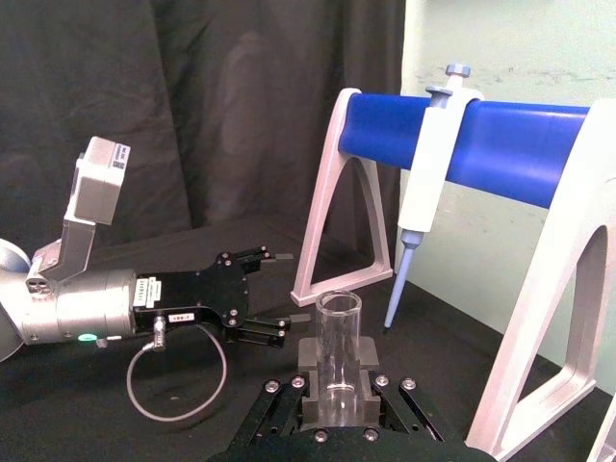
[request] Camera distance of the tube located at (339, 337) in centimeters?
[reply] 12.2 centimetres.
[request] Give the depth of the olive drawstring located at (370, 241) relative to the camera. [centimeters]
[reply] I don't see the olive drawstring anywhere in the frame.
